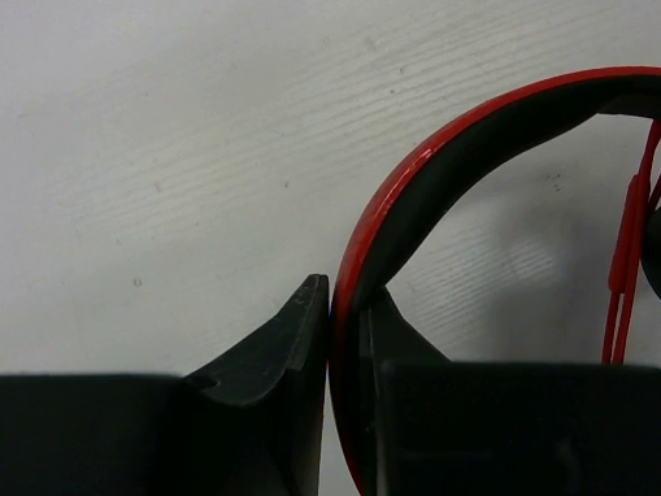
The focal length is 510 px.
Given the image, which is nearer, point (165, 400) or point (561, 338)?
point (165, 400)

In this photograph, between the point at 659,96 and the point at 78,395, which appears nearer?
the point at 78,395

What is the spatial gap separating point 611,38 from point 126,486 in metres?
0.270

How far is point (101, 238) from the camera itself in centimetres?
25.1

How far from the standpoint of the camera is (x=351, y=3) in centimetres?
23.4

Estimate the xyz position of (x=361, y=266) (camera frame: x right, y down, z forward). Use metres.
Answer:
(0.007, 0.004, 0.118)

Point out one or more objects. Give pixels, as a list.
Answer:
- thin red cable (627,252)

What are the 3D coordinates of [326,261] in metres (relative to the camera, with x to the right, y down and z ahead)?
(-0.001, 0.006, 0.246)

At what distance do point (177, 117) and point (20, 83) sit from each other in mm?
76

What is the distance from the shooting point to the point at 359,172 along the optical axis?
24.1 centimetres

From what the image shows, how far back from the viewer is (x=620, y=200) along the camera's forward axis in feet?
0.772

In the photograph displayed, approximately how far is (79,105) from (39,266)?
8.0cm

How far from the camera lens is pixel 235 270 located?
0.815 feet

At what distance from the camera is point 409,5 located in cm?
23.2

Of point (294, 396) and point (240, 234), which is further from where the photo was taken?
point (240, 234)

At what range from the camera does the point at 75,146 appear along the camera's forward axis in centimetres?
24.7

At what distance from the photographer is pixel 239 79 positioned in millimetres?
240

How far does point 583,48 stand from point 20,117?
0.270 meters
